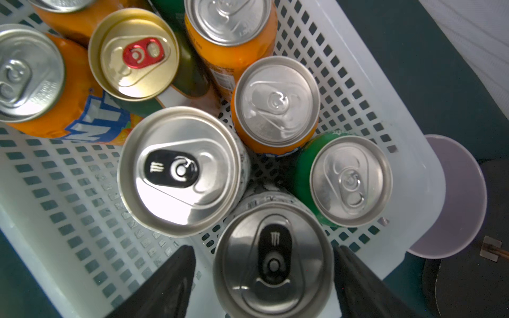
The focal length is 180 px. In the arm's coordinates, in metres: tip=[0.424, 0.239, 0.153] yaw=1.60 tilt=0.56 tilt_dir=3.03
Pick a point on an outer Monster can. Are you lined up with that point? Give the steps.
Outer Monster can: pixel (273, 264)
Spot straight below the gripper: (260, 257)
Error right in the picture ≈ 0.005 m
Error up in the picture ≈ 0.004 m
Picture right, in the arm's axes = (cos(yaw), sin(yaw)) = (cos(1.60), sin(1.60)) = (-0.029, 1.000)
Picture up, in the arm's axes = (-sin(yaw), cos(yaw)) = (-1.000, -0.029)
Move = error right × picture right + error up × picture up = 0.005 × (-0.029, 1.000) + 0.004 × (-1.000, -0.029) = (-0.004, 0.005) m
New position = tip + move = (0.424, 0.239) + (-0.004, 0.005) = (0.420, 0.244) m
Length of the move = √((-0.004)² + 0.005²) = 0.006 m
Lined up (within 0.02 m)? 0.006 < 0.02, so yes
